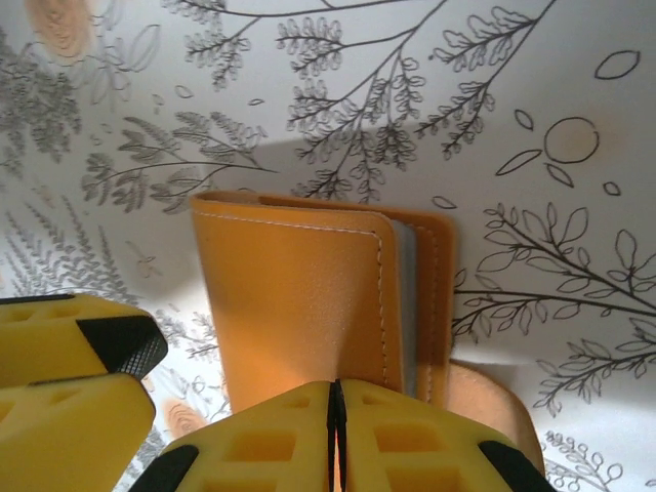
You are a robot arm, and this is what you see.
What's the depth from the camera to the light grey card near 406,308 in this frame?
91mm
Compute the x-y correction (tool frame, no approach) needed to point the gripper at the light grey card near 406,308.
Right 16mm; up 21mm
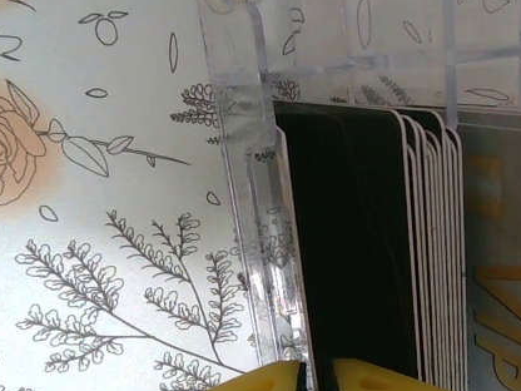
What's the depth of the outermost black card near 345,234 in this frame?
86mm
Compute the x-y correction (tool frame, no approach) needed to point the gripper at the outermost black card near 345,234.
Right 5mm; up 29mm
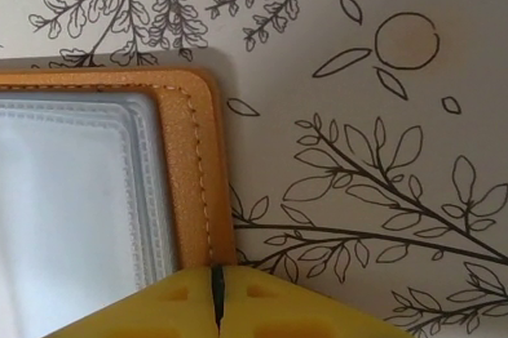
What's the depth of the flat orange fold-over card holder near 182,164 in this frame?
88mm
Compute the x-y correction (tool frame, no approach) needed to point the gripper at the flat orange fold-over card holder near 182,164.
Left 6mm; up 24mm
